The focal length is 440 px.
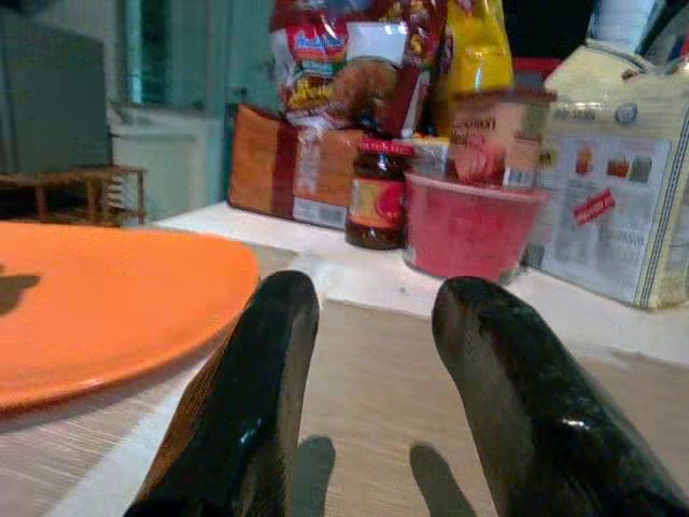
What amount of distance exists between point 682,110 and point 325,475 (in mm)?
351

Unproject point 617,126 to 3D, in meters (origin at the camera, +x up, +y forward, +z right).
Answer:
(0.105, 0.356, 0.226)

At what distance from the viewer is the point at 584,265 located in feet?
1.317

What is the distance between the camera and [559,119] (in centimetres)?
40.5

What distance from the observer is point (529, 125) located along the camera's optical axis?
33.9 centimetres

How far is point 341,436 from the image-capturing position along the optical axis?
17.2 centimetres

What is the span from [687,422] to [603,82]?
306 mm

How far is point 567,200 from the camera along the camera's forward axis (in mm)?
408

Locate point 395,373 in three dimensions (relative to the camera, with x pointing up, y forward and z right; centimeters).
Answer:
(-6.0, 22.2, 2.7)

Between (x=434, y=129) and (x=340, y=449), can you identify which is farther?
(x=434, y=129)

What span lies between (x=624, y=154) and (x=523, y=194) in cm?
9.3

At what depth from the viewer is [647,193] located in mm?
344

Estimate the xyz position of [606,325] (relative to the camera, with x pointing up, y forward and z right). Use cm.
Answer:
(-5.3, 32.6, 19.8)

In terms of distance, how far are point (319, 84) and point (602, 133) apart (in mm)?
285

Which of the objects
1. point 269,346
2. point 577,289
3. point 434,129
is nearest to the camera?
point 269,346

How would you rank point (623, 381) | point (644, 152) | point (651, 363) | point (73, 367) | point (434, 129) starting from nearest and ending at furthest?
point (73, 367) → point (623, 381) → point (651, 363) → point (644, 152) → point (434, 129)

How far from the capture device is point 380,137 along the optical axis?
1.569 feet

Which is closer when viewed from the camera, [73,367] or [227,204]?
[73,367]

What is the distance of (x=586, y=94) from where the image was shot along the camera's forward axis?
39.1cm

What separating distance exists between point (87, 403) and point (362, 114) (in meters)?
0.395

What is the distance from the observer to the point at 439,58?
465mm

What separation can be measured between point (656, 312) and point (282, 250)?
32.7cm
